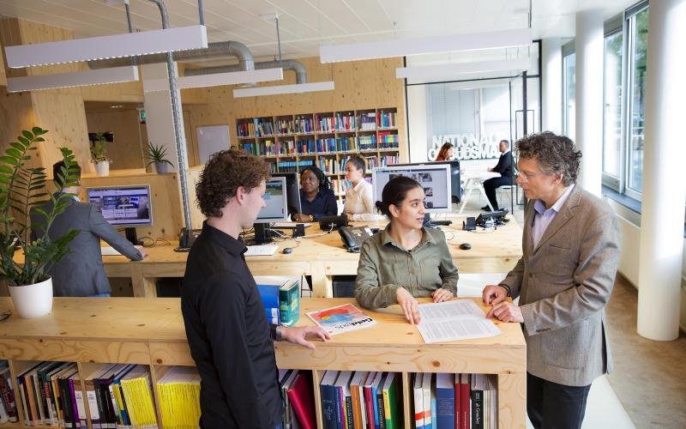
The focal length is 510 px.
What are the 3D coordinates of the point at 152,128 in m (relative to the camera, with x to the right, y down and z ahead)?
(-2.91, -1.32, 7.84)

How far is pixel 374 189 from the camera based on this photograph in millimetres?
4395

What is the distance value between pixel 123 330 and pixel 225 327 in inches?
35.2

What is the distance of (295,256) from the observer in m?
3.74

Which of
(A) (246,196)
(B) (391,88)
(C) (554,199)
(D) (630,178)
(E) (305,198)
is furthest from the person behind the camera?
(B) (391,88)

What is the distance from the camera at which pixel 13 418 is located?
234 cm

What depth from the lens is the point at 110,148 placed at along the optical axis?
10070 millimetres

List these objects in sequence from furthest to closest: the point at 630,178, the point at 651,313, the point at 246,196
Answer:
the point at 630,178 > the point at 651,313 > the point at 246,196

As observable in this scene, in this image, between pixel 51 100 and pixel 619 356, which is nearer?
pixel 619 356

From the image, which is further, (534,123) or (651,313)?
(534,123)

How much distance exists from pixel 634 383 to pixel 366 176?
6104 millimetres

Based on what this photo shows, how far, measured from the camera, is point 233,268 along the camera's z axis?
1.58 metres

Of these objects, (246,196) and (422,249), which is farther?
(422,249)

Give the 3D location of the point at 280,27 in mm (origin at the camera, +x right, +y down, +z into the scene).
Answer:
(-781, -2353, 6445)

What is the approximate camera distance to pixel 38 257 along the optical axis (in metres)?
2.35

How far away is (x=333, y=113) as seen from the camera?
9.30 metres

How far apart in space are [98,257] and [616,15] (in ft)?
22.2

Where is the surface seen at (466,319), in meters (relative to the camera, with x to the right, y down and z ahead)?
(0.49, 0.41, 2.03)

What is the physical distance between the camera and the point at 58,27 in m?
5.77

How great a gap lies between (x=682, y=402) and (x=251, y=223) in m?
2.99

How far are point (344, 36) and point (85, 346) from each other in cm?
619

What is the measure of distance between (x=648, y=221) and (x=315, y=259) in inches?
102

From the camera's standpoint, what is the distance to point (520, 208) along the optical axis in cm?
960
